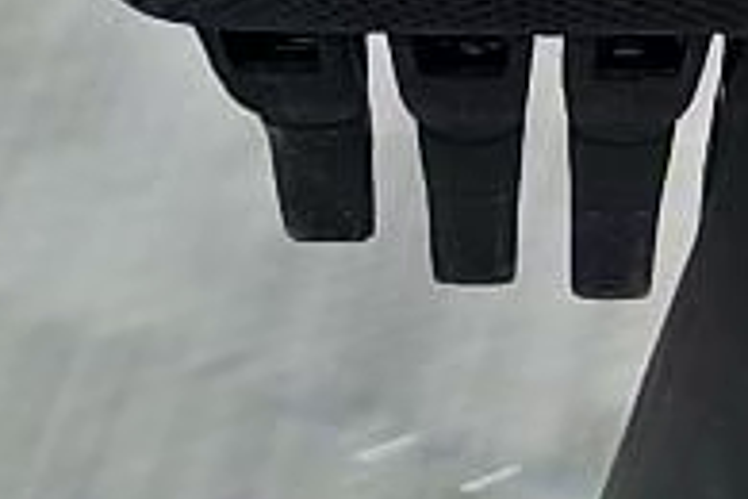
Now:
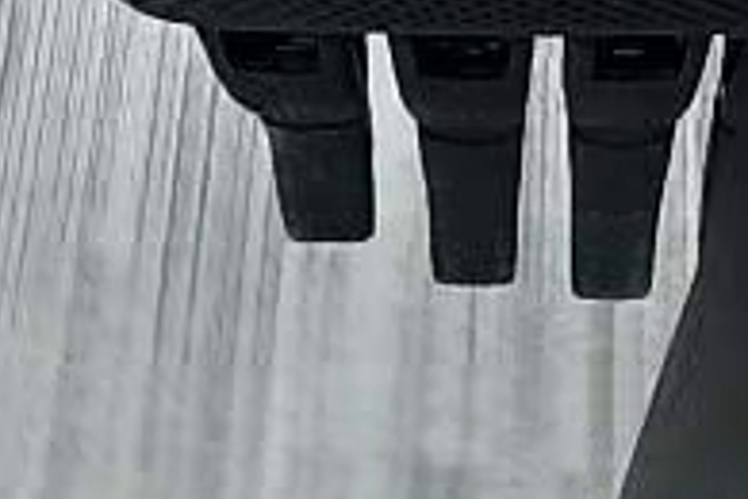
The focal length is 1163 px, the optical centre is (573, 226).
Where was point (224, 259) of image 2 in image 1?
hidden
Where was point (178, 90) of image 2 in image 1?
out of view
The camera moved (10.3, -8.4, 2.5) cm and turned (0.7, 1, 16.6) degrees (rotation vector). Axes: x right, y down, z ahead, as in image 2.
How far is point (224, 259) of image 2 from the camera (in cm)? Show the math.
In image 1: hidden, so can't triangulate
Estimated depth ≈ 59.2 cm
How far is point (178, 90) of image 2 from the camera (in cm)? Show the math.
In image 1: out of view, so can't triangulate
Estimated depth ≈ 61.5 cm
